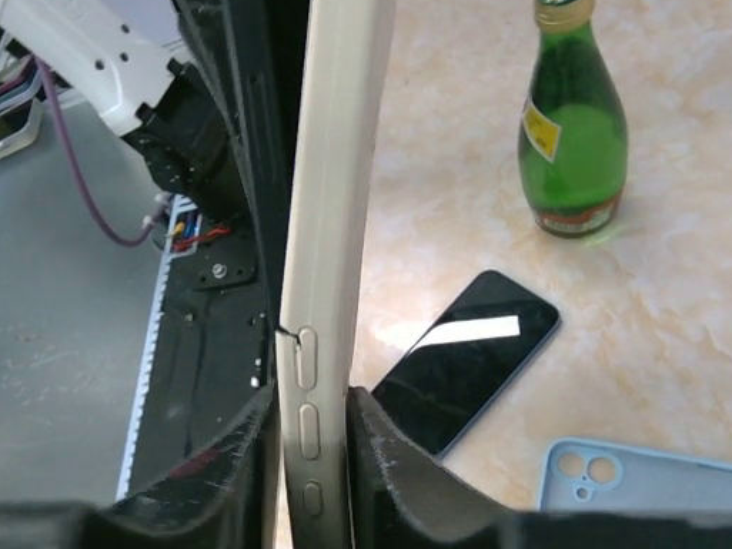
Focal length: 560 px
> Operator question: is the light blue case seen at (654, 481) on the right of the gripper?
yes
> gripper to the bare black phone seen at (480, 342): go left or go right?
right
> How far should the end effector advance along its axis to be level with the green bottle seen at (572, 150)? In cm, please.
about 21.6cm
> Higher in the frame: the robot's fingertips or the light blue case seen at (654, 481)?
the robot's fingertips
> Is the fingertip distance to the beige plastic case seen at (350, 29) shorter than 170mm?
yes
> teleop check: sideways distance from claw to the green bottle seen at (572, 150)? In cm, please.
15.1cm right
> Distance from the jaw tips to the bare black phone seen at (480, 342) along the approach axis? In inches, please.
about 6.7in
